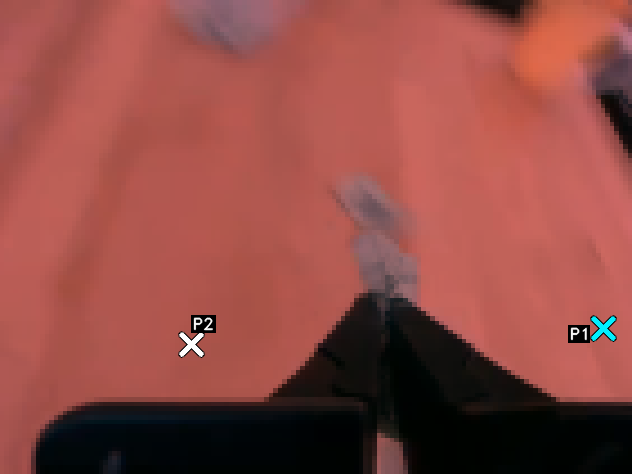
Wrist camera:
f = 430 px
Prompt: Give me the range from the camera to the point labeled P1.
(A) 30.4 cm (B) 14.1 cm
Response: A

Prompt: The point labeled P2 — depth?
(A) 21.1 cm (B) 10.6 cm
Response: A

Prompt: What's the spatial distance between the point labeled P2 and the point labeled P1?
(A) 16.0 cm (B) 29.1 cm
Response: B

